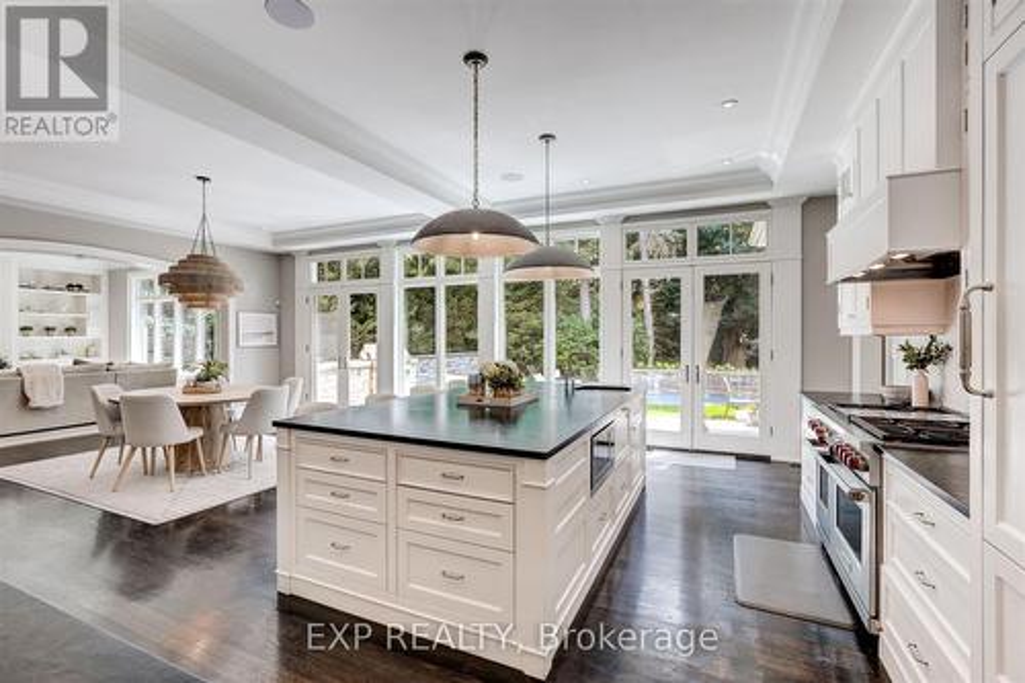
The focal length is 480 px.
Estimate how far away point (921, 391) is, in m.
2.962
